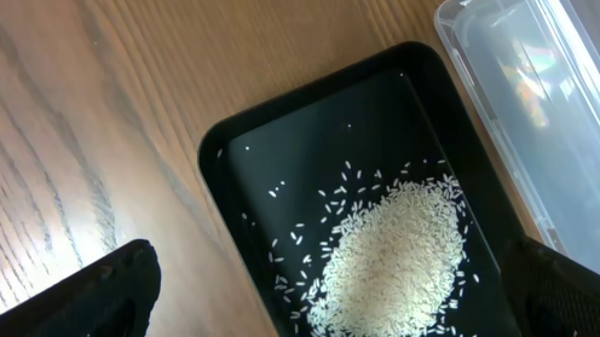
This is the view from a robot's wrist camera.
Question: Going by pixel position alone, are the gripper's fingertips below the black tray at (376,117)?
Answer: yes

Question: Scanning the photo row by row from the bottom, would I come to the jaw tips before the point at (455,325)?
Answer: no

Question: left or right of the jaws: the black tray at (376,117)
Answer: right

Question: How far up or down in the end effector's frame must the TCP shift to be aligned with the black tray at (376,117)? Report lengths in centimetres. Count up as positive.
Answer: -6.2

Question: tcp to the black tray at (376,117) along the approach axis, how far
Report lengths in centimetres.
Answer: 20.9

